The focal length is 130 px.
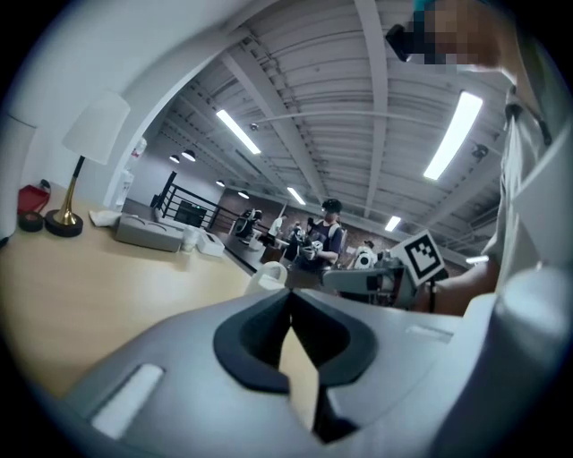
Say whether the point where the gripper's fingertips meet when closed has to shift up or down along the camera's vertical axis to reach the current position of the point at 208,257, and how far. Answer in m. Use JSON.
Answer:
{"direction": "down", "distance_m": 0.107}

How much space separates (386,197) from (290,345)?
3.910 meters

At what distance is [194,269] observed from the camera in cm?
42.3

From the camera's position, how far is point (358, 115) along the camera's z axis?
1.477 meters

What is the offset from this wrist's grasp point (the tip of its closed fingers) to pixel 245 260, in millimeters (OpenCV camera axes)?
(-267, 179, 704)

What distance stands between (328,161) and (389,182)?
56.65 inches

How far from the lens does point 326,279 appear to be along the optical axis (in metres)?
0.176

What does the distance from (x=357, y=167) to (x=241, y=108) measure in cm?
274.2

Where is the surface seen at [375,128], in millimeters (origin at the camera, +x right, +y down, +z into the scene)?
(1102, -1192, 1280)

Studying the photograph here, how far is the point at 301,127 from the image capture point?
218.9 centimetres

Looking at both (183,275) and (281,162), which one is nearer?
(183,275)

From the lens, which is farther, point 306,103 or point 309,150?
point 309,150

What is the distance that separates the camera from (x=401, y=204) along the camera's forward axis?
2.908 m

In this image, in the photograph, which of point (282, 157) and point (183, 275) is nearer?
point (183, 275)

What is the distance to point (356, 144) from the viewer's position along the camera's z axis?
2015 mm

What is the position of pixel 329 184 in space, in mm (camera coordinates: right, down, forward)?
(1299, -1190, 3862)

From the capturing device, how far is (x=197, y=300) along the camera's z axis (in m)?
0.289

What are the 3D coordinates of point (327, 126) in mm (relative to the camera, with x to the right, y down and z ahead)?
(686, -1659, 1941)

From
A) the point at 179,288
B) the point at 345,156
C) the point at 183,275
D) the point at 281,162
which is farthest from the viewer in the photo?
the point at 281,162

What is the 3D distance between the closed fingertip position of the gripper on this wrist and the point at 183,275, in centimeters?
42.7

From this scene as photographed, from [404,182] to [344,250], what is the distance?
2.857 m

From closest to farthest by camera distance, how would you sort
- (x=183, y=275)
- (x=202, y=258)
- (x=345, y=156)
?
(x=183, y=275) < (x=202, y=258) < (x=345, y=156)

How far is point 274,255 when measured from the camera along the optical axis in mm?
1109

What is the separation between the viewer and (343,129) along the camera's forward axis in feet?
6.054

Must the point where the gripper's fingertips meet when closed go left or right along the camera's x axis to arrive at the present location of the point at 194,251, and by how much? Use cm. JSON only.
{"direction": "left", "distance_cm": 44.2}

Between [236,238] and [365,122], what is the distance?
7.753 ft

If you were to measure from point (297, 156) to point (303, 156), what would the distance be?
178 millimetres
